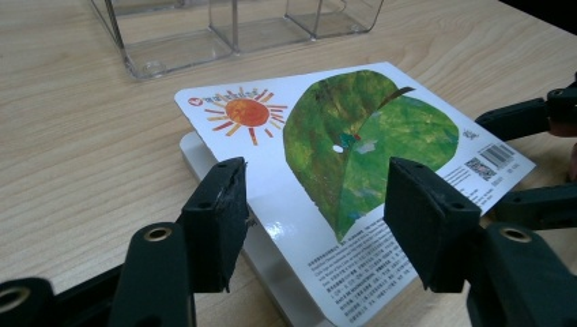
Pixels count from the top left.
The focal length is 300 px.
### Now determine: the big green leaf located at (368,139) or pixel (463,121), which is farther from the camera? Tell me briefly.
Pixel (463,121).

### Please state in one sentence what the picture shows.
The picture shows a white book with a green leaf and an orange sun printed on its cover, lying on a wooden table in front of black gripper fingers.

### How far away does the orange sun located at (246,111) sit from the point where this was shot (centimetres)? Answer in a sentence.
The depth is 16.1 centimetres.

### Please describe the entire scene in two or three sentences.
A white book illustrated with a green leaf and an orange sun lies on a light wood-grain table, with a barcode and small printed text also visible on its cover. Black gripper fingers extend into the foreground, and further dark mechanical parts appear at the right edge. A clear plastic container with compartments stands behind the book.

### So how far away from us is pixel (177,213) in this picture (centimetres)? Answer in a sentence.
It's roughly 14.9 centimetres from the lens.

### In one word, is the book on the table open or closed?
Closed

